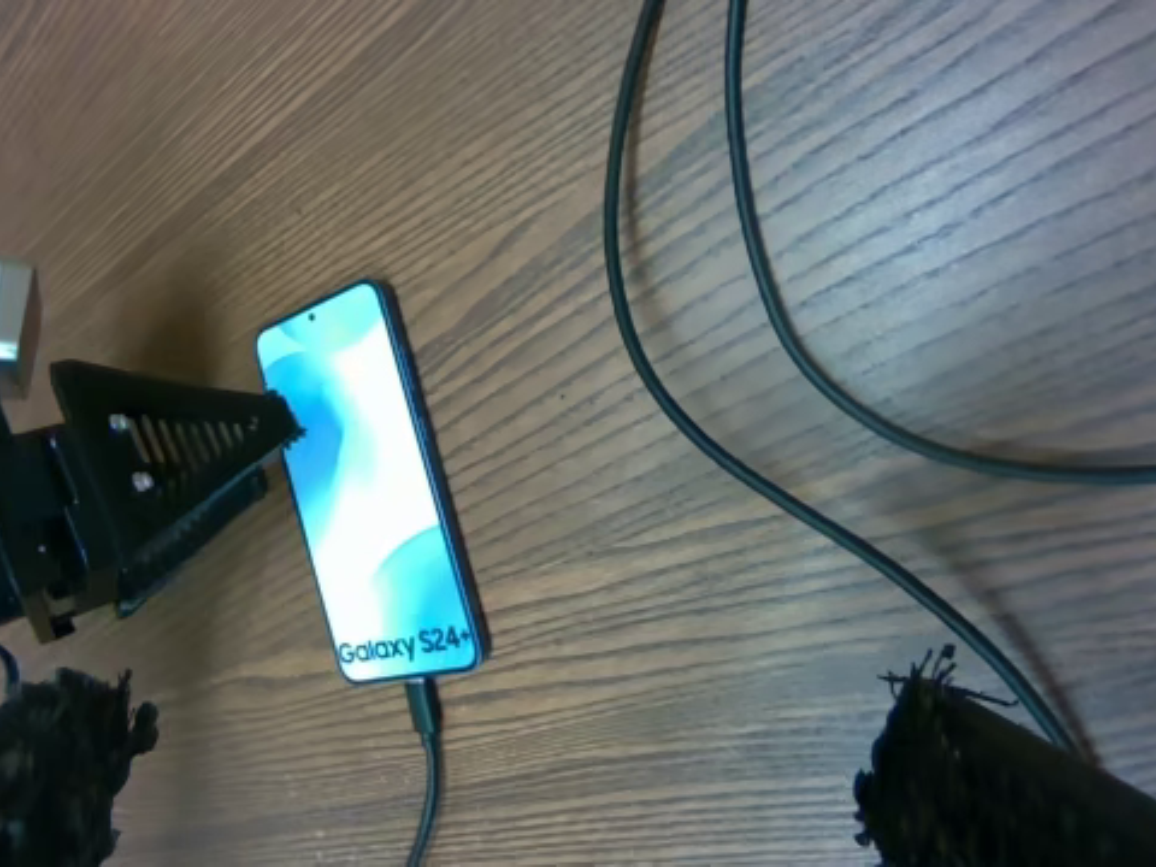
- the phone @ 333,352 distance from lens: 13 inches
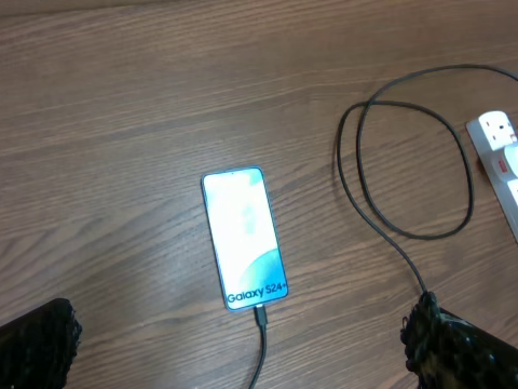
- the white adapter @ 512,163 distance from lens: 19 inches
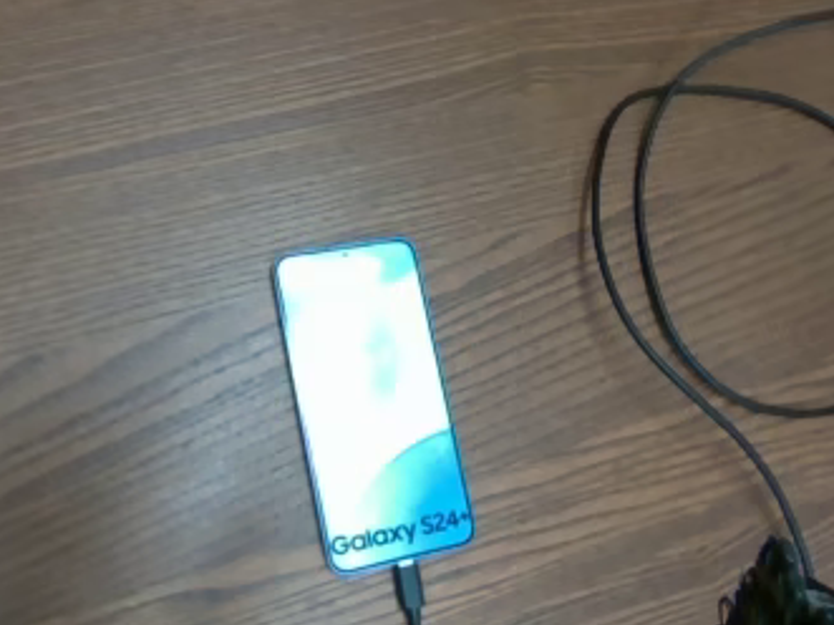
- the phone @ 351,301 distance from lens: 16 inches
